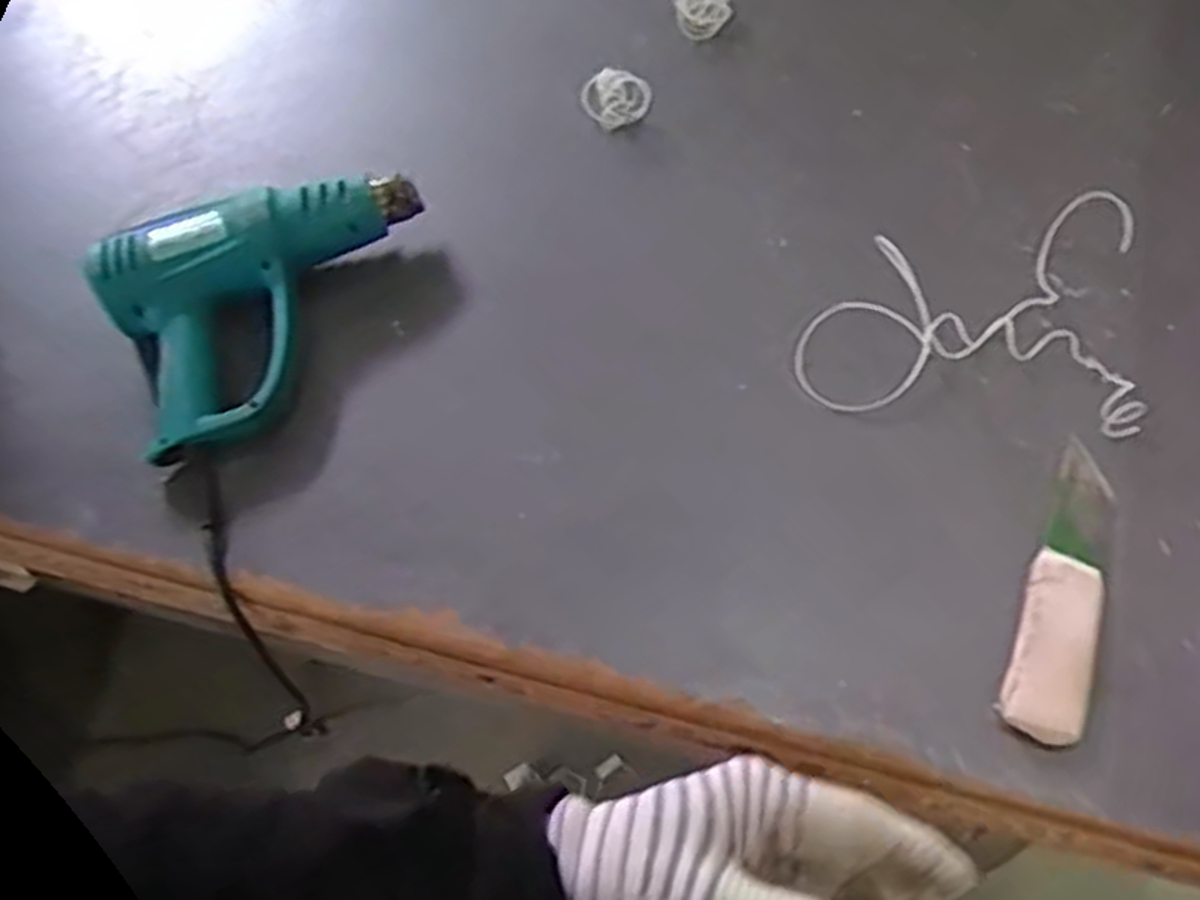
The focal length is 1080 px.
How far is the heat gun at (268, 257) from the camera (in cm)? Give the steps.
Edge pixels: (106, 315), (425, 207)
Actual size ≈ 23.3 cm
Size in the image = √((425 − 106)² + (315 − 207)²) = 337 px
Distance from the camera = focal length × actual size / size in the image = 1080 × 23.3 / 337 = 74.7 cm
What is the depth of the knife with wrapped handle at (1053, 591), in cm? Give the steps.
Edge pixels: (1100, 468), (1031, 739)
Actual size ≈ 17.0 cm
Size in the image = √((1100 − 1031)² + (739 − 468)²) = 280 px
Distance from the camera = focal length × actual size / size in the image = 1080 × 17.0 / 280 = 65.6 cm
